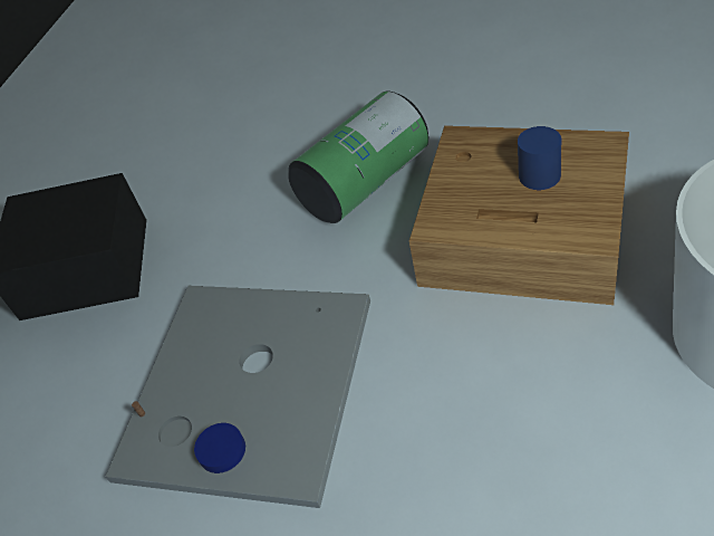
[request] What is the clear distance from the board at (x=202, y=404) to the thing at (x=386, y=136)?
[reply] 7.4 cm
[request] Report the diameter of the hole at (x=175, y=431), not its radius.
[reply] 2.6 cm
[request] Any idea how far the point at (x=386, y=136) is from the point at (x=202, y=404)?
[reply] 27.7 cm
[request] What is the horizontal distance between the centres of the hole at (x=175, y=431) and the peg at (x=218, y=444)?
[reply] 4.3 cm
